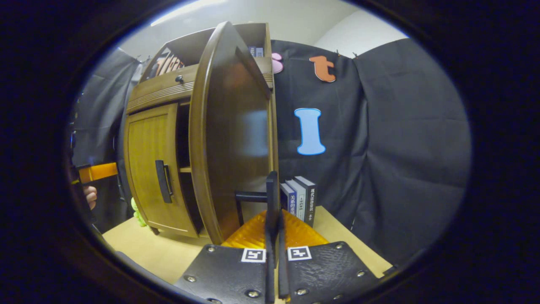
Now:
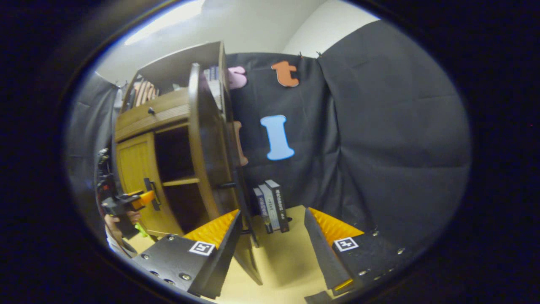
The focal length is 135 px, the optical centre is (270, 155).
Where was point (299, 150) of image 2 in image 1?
[330, 147]
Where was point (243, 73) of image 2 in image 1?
[279, 60]
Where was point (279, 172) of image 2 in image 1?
[307, 168]
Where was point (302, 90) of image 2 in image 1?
[338, 87]
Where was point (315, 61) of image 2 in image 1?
[351, 61]
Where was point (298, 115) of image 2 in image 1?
[333, 111]
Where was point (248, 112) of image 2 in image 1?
[282, 100]
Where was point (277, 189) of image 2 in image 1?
[313, 188]
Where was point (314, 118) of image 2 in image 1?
[348, 118]
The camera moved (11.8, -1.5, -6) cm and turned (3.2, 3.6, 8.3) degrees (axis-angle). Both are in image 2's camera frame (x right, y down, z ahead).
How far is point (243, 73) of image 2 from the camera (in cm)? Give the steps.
Same point in image 1: (279, 60)
Lens distortion: too large to triangulate
Depth by eye ≈ 83.1 cm
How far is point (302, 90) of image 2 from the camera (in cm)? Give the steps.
Same point in image 1: (338, 87)
Lens distortion: too large to triangulate
Depth by eye ≈ 88.0 cm
